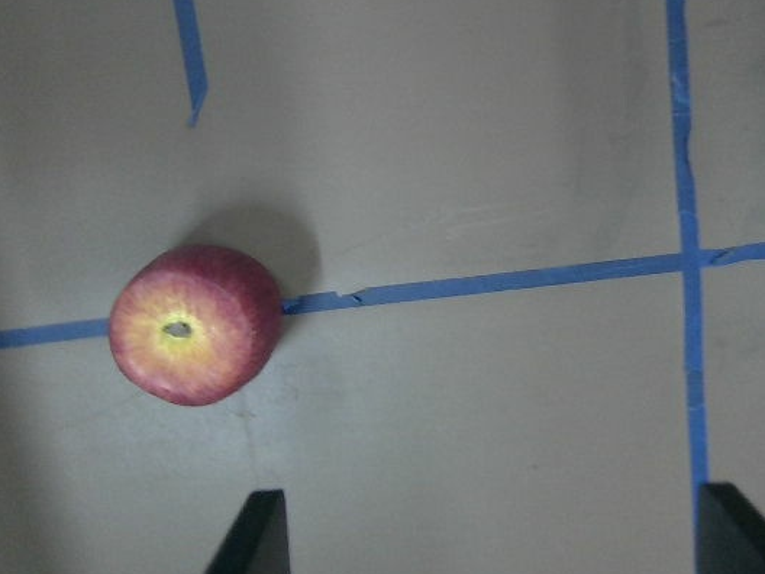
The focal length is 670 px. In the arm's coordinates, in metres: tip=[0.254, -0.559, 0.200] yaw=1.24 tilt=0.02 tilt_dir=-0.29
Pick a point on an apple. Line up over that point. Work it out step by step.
Apple: at (197, 319)
Spot straight below the gripper: (460, 315)
Error right in the image: about -0.118 m
Error up in the image: about 0.015 m
Image right, in the arm's axes = (cos(yaw), sin(yaw)) = (cos(1.24), sin(1.24)) = (0.325, 0.946)
Image up, in the arm's axes = (-sin(yaw), cos(yaw)) = (-0.946, 0.325)
Move = error right * image right + error up * image up = -0.118 * (0.325, 0.946) + 0.015 * (-0.946, 0.325) = (-0.053, -0.107) m
New position = tip + move = (0.254, -0.559) + (-0.053, -0.107) = (0.201, -0.666) m
Distance to move = sqrt((-0.053)^2 + (-0.107)^2) = 0.119 m
Lined up before moving (within 0.02 m)? 0.119 >= 0.02, so no
